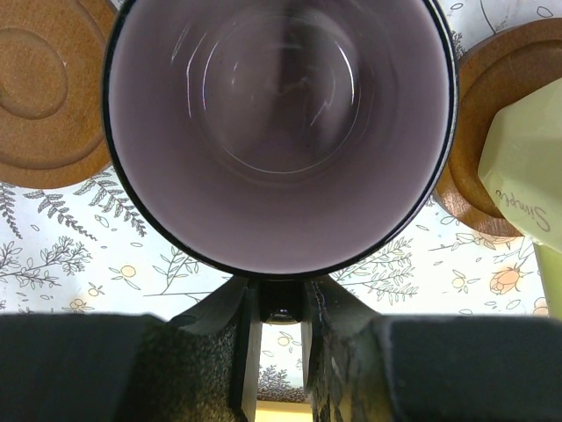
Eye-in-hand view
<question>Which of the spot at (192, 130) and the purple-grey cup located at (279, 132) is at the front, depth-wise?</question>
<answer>Should be the spot at (192, 130).</answer>
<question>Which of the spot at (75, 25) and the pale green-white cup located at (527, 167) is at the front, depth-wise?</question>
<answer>Should be the pale green-white cup located at (527, 167).</answer>
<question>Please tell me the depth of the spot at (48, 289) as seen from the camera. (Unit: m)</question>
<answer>Maybe 0.209 metres.</answer>
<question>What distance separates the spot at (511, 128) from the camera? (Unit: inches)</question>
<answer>The spot at (511, 128) sits about 5.7 inches away.</answer>
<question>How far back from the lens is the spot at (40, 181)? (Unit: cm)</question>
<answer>17.6 centimetres, roughly.</answer>
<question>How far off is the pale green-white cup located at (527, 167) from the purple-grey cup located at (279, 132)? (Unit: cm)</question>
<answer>Estimated: 10.4 centimetres.</answer>
